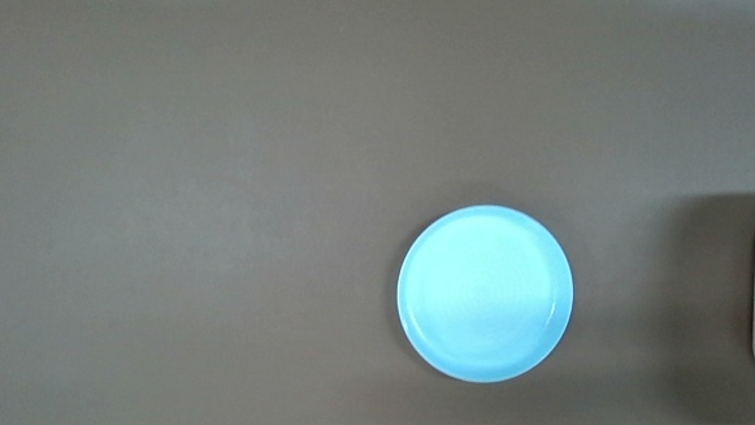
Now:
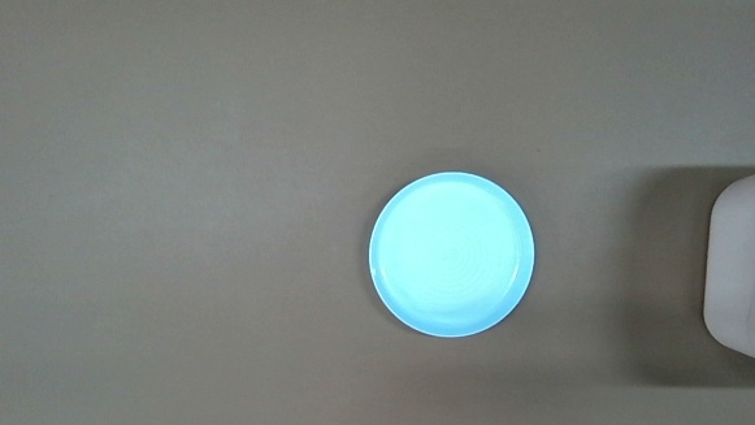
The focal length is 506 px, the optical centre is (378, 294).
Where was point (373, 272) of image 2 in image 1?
[401, 312]
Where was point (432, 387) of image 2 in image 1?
out of view
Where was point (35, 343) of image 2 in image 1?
[34, 397]
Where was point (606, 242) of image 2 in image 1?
[645, 275]
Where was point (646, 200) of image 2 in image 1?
[686, 230]
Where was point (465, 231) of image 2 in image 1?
[498, 268]
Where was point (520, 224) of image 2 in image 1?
[556, 259]
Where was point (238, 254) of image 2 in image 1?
[254, 296]
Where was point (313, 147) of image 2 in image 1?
[334, 181]
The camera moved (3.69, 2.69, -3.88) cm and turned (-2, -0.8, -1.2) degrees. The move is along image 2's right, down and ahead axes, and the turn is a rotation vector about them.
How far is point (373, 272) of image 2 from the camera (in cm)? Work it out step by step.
In image 1: (401, 312)
Lens distortion: small
Corrected for the turn = (401, 312) rotated by (2, 0.8, 1.2) degrees = (408, 295)
Parallax in x = 408 − 373 = 35 px
Pixels from centre = 408 − 378 = 30 px
Depth = (focal length × move right − pixels from centre × move ahead) ÷ parallax = (506 × 3.69 − 30 × (-3.88)) ÷ 35 = (1867.14 − (-116.4)) ÷ 35 = 1983.54 ÷ 35 = 56.7 cm
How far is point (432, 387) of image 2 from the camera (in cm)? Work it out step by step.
In image 1: out of view, so can't triangulate
Depth by eye ≈ 60.5 cm
